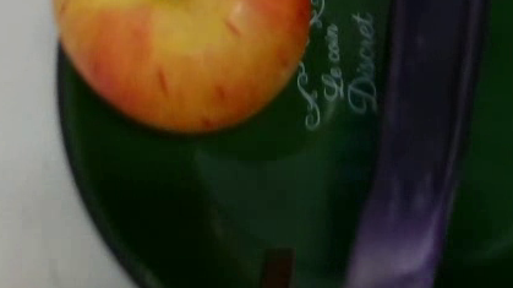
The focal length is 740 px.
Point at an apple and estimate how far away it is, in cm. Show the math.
Location: (181, 1)
Endpoints: (54, 9), (309, 9)
Span in the image = 309 - 54 = 255 px
True span ≈ 7.9 cm
Distance from the camera = focal length × true span / span in the image = 740 × 7.9 / 255 = 22.9 cm
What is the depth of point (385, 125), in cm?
22.2
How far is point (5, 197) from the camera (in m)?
0.281
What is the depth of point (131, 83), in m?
0.229
